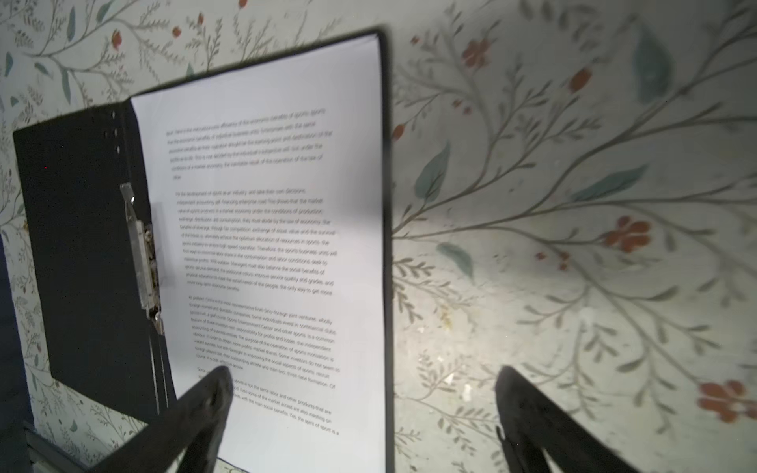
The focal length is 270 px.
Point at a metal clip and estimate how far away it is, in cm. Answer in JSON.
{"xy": [140, 235], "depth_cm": 21.6}
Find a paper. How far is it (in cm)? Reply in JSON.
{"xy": [261, 140], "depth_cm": 18.3}
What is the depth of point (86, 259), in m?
0.294
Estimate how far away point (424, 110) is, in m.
0.145
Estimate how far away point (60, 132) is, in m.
0.284
